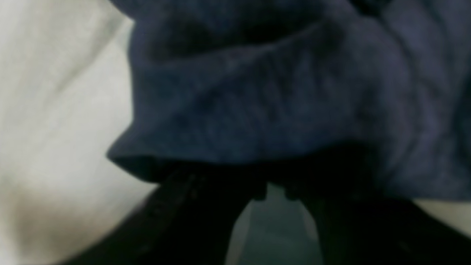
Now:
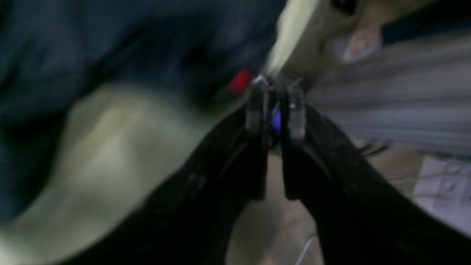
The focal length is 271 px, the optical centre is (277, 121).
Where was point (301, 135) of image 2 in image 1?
moved
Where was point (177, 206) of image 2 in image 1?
on the gripper
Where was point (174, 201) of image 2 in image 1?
on the gripper
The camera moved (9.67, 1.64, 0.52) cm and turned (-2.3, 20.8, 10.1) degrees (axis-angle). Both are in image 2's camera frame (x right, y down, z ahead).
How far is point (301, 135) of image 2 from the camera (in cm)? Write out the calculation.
In image 1: it moved, so can't triangulate
Depth ~ 8.3 cm
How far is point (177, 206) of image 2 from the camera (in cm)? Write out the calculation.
In image 1: it moves with the camera, so can't triangulate
Depth ~ 6.1 cm
